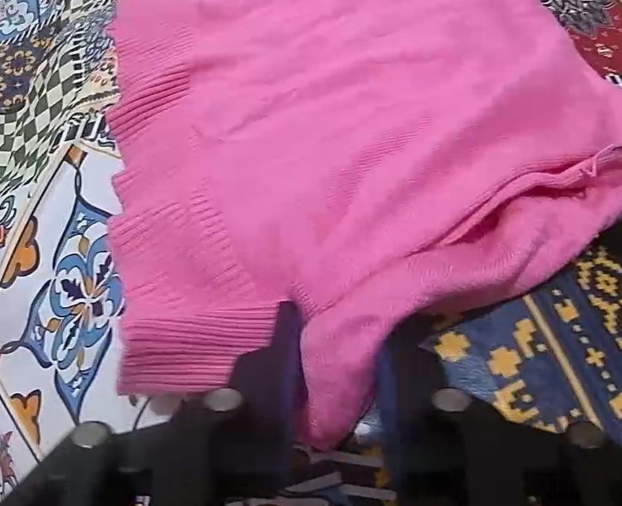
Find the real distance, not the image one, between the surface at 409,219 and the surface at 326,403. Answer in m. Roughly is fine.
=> About 0.06 meters, straight-line.
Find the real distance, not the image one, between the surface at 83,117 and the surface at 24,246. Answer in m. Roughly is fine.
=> About 0.08 meters, straight-line.
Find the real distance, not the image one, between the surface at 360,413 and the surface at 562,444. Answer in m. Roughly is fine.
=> About 0.05 meters, straight-line.
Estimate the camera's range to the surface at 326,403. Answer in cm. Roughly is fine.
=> Around 11 centimeters.
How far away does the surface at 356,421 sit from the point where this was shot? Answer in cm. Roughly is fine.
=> Roughly 11 centimeters from the viewpoint.
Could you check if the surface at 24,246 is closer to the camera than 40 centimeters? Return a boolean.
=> true
